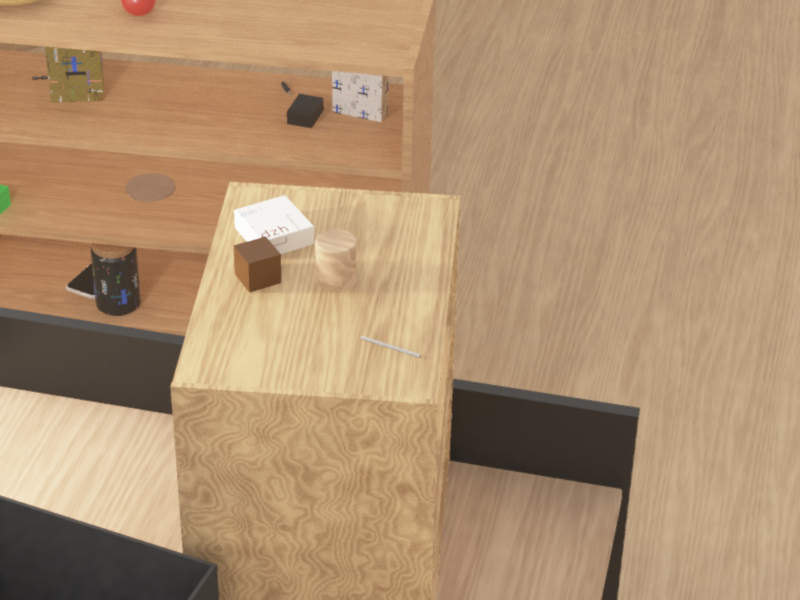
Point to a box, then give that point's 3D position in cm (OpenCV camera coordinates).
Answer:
[275, 224], at (-15.0, -9.1, 230.2)

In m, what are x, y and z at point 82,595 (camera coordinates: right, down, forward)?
(-0.384, 0.358, 2.320)

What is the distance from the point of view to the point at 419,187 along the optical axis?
11.762ft

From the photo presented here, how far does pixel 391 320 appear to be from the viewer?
7.213ft

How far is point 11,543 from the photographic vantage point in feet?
7.607

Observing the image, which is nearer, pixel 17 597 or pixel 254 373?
pixel 254 373

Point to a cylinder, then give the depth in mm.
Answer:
(336, 260), 2214 mm

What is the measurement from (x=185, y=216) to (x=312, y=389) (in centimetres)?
161.7

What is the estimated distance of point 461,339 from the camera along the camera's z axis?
4413mm

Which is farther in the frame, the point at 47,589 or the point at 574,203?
the point at 574,203

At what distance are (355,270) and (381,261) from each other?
0.191 ft

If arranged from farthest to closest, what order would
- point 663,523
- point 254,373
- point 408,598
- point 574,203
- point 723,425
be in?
point 574,203
point 723,425
point 663,523
point 408,598
point 254,373

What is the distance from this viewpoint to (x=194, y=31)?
133.41 inches

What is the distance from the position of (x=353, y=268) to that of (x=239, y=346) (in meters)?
0.174

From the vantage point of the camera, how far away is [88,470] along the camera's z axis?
264.8cm

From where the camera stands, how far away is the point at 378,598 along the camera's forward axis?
2.263m

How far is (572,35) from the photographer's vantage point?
5578mm

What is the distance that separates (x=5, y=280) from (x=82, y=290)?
166 mm

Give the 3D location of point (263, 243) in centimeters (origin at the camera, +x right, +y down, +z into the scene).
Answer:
(-16.0, -6.6, 224.5)
